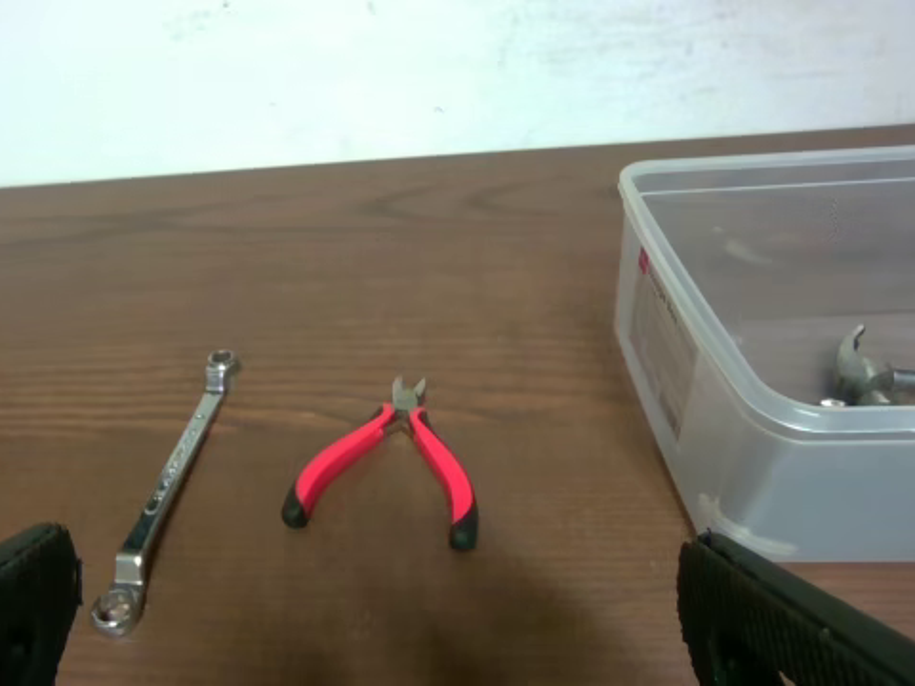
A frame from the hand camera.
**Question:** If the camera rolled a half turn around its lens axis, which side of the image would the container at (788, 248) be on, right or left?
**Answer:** Left.

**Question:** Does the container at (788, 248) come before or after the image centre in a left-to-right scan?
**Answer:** After.

